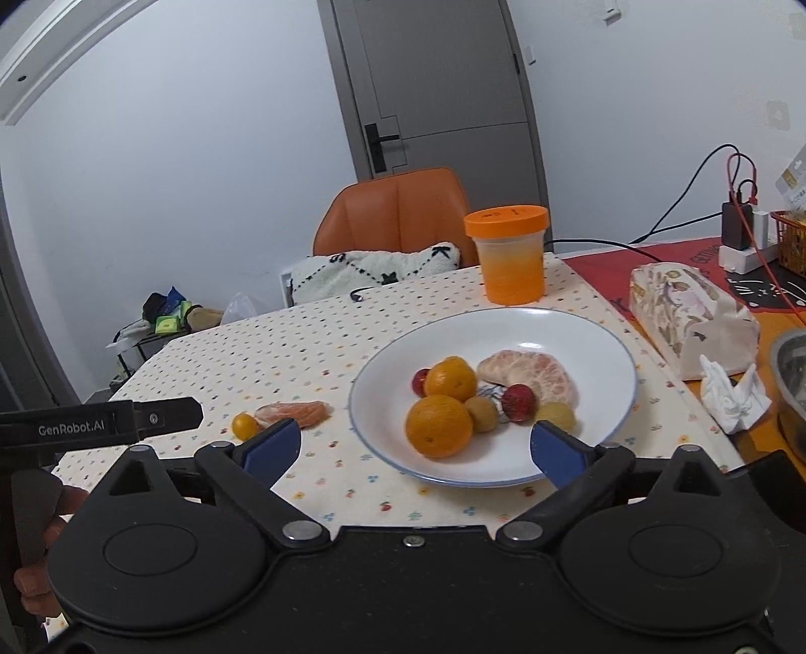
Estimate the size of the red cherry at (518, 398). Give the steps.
Actual size: about 2.6 cm
Opposite edges: (518, 384), (518, 422)
Apparent size = 422 - 384 = 38 px
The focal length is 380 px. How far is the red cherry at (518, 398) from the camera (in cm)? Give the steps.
Distance from the camera = focal length * actual size / apparent size = 380 * 2.6 / 38 = 26.0 cm
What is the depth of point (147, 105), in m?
1.35
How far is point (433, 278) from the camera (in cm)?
59.2
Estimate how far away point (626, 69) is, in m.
0.75
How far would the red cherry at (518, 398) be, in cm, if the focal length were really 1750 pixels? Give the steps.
Distance from the camera = focal length * actual size / apparent size = 1750 * 2.6 / 38 = 119.7 cm
